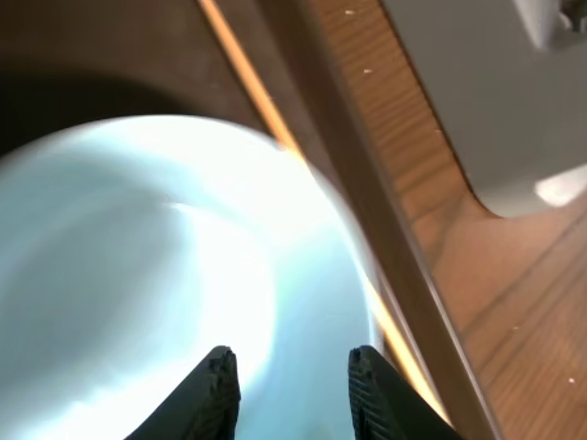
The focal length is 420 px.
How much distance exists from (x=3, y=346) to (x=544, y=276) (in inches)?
10.17

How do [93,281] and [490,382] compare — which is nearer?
[93,281]

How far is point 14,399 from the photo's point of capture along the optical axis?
4.48 inches

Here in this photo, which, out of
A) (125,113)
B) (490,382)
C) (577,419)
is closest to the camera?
(125,113)

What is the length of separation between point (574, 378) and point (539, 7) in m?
0.20

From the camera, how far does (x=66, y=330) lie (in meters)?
0.12

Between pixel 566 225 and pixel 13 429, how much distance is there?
0.943ft

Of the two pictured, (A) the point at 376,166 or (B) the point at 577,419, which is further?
(B) the point at 577,419

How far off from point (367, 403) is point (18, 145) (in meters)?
0.13

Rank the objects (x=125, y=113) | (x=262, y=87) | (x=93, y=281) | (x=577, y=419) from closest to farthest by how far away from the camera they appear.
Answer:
(x=93, y=281) → (x=125, y=113) → (x=262, y=87) → (x=577, y=419)

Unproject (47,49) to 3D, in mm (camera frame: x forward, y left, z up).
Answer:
(140, 83, 58)

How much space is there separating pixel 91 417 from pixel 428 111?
0.20m

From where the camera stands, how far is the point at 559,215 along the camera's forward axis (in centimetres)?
25.4

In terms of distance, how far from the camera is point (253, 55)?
17.4cm

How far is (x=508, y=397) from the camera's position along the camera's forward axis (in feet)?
0.71

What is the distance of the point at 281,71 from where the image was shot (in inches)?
7.03

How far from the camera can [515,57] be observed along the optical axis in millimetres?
177

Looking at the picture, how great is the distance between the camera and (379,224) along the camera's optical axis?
7.45 inches

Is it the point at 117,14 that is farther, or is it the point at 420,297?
the point at 420,297

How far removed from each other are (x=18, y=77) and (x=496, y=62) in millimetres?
187

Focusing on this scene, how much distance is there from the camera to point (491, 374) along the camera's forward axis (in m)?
0.21

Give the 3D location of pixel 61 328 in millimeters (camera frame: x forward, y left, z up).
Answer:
(119, 66, -31)

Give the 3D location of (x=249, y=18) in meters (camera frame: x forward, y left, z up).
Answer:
(0.175, 0.018, 0.084)
